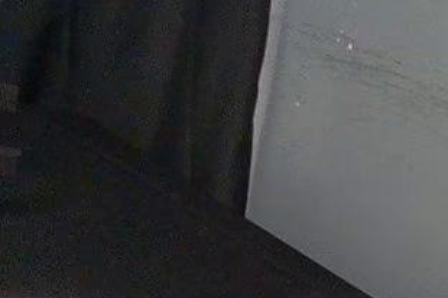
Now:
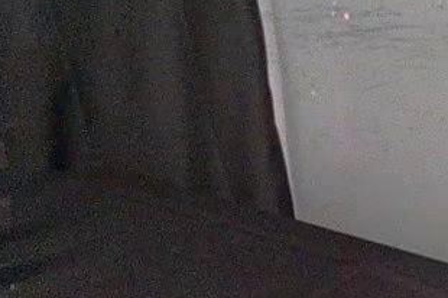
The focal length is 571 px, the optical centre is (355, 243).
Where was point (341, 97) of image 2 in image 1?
[323, 116]
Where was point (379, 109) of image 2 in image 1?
[355, 139]
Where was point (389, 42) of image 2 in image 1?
[382, 84]
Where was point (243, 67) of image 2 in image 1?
[239, 58]
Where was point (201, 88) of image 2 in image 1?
[192, 65]
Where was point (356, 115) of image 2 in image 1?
[331, 136]
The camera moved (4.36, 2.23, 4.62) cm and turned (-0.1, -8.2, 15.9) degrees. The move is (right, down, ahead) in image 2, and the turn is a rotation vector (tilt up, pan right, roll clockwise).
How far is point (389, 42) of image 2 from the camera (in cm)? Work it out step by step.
In image 1: (382, 84)
Lens distortion: small
Corrected for the turn = (382, 84) rotated by (0.1, 8.2, -15.9) degrees = (418, 68)
Shift in x = 418 - 389 = 29 px
Pixels from centre = 418 - 355 = 63 px
Depth = (focal length * move right - pixels from centre * move ahead) / shift = (571 * 4.36 - 63 * 4.62) / 29 = (2489.56 - 291.06) / 29 = 2198.5 / 29 = 75.8 cm
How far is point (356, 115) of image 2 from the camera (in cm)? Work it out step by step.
In image 1: (331, 136)
Lens distortion: small
Corrected for the turn = (331, 136) rotated by (0.1, 8.2, -15.9) degrees = (383, 134)
Shift in x = 383 - 356 = 27 px
Pixels from centre = 383 - 355 = 28 px
Depth = (focal length * move right - pixels from centre * move ahead) / shift = (571 * 4.36 - 28 * 4.62) / 27 = (2489.56 - 129.36) / 27 = 2360.2 / 27 = 87.4 cm
